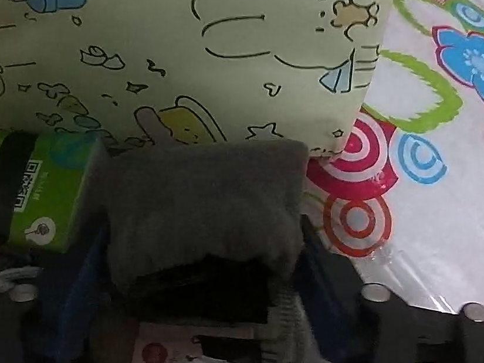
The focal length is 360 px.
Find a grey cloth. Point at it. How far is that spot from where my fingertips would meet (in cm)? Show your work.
Where the fingertips would meet: at (202, 229), depth ≈ 12.9 cm
Grey cloth: at (180, 206), depth ≈ 10.5 cm
Ahead = object depth − fingertip depth = 10.5 − 12.9 = -2.4 cm
Right of the fingertips ≈ -0.7 cm
Down from the fingertips ≈ -1.4 cm
Distance = √(ahead² + right² + down²) = √((-2.4)² + (-0.7)² + (-1.4)²) = 2.9 cm
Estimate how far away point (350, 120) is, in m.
0.123
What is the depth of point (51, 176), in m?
0.128
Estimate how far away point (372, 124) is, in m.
0.159
